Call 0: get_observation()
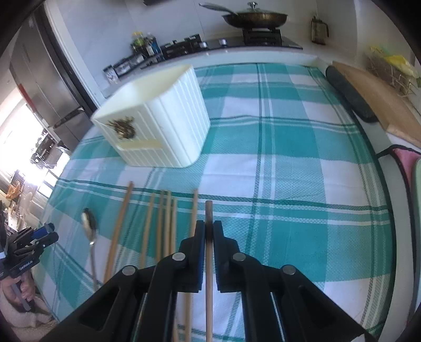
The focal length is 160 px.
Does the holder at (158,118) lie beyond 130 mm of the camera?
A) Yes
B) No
A
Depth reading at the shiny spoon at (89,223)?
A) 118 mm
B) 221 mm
B
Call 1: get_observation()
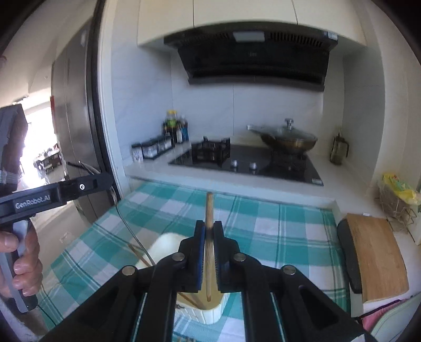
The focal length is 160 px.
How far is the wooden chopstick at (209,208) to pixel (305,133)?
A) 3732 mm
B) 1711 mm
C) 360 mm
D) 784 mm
D
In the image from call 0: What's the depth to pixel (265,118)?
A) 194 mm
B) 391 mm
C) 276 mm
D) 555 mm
C
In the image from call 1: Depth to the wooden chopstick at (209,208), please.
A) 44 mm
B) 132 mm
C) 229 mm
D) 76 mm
B
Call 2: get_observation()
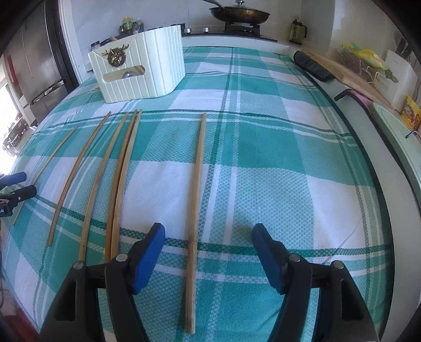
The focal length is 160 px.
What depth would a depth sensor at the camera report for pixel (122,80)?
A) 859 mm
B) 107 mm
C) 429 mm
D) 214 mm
D
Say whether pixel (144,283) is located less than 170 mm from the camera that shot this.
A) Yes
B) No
A
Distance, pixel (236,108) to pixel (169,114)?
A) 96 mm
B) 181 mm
A
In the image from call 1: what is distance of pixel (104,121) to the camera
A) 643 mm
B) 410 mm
A
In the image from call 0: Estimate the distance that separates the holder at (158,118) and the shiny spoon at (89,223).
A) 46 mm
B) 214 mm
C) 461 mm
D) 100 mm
B
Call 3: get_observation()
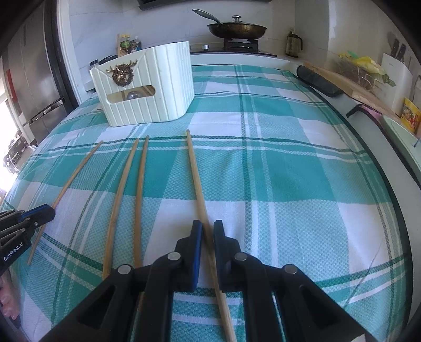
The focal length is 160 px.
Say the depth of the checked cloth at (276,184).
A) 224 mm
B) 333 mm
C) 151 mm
C
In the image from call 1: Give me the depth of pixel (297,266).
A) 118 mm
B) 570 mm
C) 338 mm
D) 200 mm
C
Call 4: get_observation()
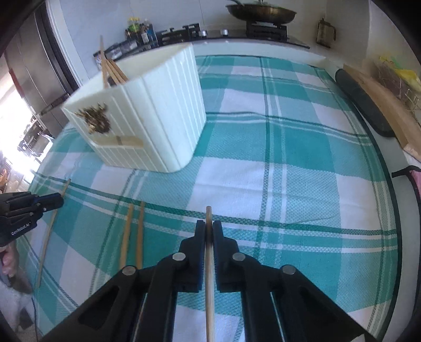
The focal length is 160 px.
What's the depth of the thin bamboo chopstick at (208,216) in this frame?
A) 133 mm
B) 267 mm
A
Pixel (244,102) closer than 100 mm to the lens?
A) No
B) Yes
A
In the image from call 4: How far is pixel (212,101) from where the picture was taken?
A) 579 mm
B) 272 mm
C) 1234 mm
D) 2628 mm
B
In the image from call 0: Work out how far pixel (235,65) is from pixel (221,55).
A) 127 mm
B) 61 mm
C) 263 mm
B
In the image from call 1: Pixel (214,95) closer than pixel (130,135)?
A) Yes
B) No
B
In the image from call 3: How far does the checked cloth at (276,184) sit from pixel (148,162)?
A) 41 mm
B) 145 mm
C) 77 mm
B
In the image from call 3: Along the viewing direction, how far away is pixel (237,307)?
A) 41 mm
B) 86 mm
B
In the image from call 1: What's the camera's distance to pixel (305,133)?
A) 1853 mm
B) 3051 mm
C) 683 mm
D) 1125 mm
C
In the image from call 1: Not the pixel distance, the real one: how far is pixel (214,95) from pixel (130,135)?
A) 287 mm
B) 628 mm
B
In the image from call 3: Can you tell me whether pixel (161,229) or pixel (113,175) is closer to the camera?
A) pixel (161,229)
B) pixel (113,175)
A
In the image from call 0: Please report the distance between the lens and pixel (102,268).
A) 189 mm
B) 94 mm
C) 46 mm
A
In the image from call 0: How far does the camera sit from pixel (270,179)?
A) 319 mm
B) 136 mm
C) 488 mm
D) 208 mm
D
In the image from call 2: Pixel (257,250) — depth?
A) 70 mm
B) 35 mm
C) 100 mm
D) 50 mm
C
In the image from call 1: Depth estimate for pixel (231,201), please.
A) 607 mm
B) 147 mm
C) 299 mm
A
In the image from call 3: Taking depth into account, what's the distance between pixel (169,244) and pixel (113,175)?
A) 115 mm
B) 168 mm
A
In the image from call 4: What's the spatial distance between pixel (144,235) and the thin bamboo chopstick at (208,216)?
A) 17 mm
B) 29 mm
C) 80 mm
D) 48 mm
C
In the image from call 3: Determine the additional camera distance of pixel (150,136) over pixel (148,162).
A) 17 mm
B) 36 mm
B
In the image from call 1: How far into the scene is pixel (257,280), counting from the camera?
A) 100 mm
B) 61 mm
B
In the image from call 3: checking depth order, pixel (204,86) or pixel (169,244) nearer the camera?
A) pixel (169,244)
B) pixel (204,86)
A
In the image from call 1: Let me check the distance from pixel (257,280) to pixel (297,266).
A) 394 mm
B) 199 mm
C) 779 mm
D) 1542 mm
A
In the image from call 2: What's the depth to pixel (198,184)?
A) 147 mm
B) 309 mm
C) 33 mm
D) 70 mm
A
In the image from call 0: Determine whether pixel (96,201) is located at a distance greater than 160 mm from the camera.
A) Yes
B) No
A
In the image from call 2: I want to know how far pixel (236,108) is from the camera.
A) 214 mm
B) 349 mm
A
